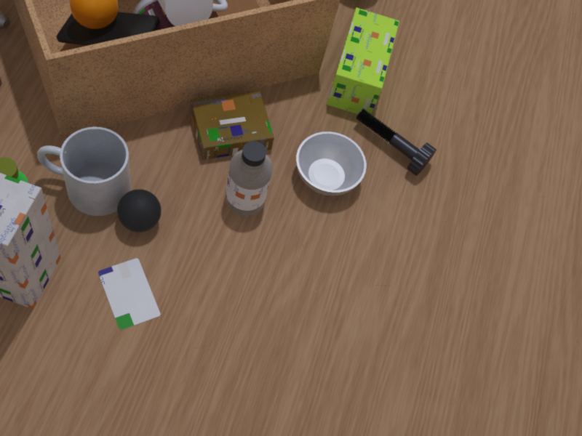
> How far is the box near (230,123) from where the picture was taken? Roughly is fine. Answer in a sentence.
From where the picture was taken, the box near (230,123) is about 108 centimetres away.
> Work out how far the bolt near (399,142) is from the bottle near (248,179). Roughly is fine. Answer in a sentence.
Going straight from the bolt near (399,142) to the bottle near (248,179) covers 26 centimetres.
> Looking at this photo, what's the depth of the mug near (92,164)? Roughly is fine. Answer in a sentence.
The scene depth at the mug near (92,164) is 105 centimetres.
